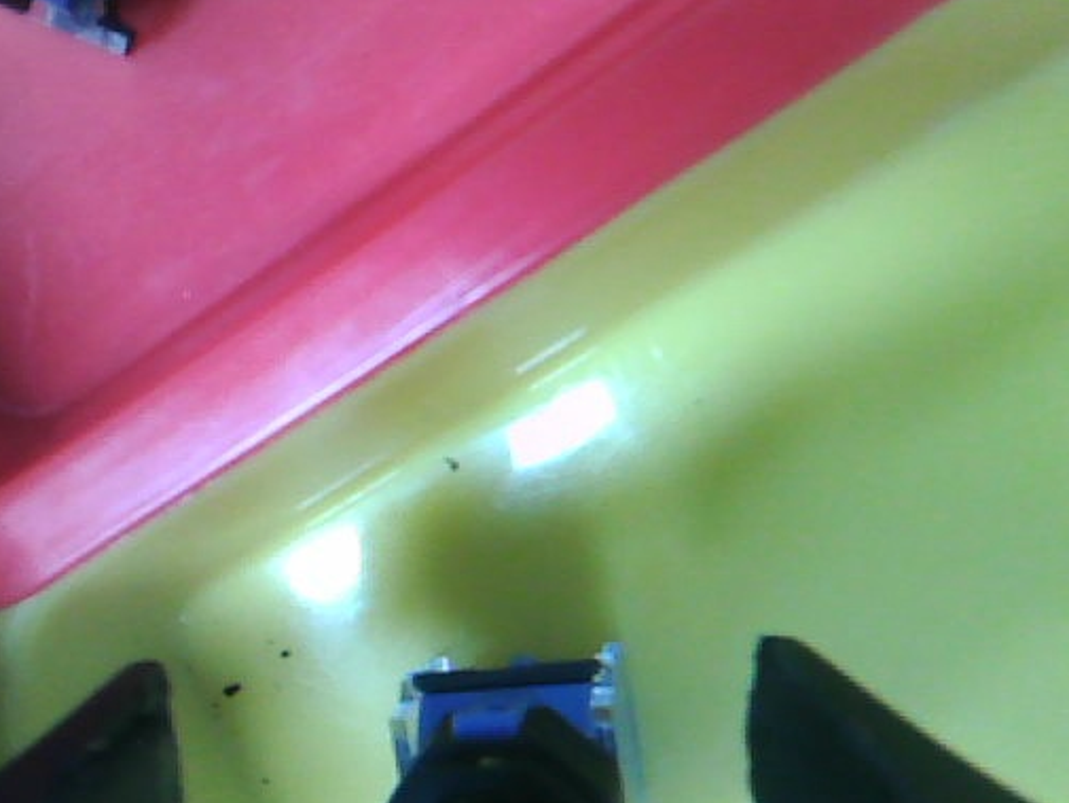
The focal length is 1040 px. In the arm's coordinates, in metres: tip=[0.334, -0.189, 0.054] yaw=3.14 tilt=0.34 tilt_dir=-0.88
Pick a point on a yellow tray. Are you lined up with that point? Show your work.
Yellow tray: pixel (820, 399)
Where the gripper would land: (510, 679)
Error right in the image ≈ 0.040 m
Error up in the image ≈ 0.034 m
Image right, in the arm's axes = (cos(yaw), sin(yaw)) = (cos(3.14), sin(3.14)) = (-1.000, 0.002)
Image up, in the arm's axes = (-sin(yaw), cos(yaw)) = (-0.002, -1.000)
Move = error right * image right + error up * image up = 0.040 * (-1.000, 0.002) + 0.034 * (-0.002, -1.000) = (-0.040, -0.034) m
Goal = tip + move = (0.334, -0.189) + (-0.040, -0.034) = (0.294, -0.223) m
Length of the move = sqrt((-0.040)^2 + (-0.034)^2) = 0.052 m
Lined up (within 0.02 m)? 0.052 >= 0.02, so no
